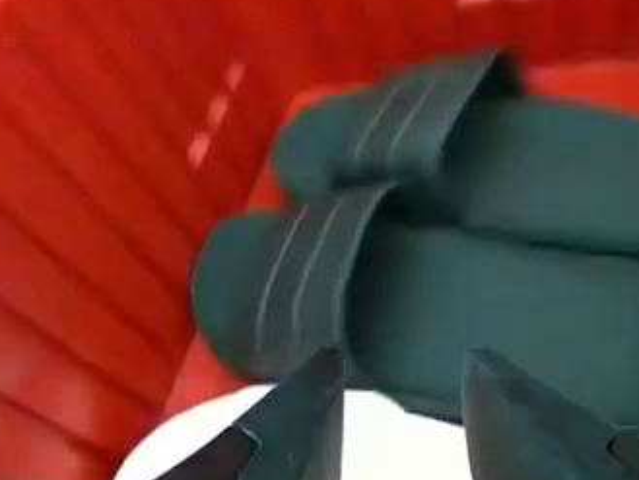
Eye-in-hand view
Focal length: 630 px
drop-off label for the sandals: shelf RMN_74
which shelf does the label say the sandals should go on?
the label says they go on shelf RMN_74.
Tell me the distance from the camera to the spot at pixel (634, 150).
approx. 29.1 cm
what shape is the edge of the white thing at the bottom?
curved, like part of a circle
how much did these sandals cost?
can't tell from the photo
What's nearer the camera in this picture, the spot at pixel (575, 78) or the black slides at (498, 306)?
the black slides at (498, 306)
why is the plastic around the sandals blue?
it's not blue, it's red
From the camera, how far is the spot at pixel (158, 208)?
approx. 34.2 cm
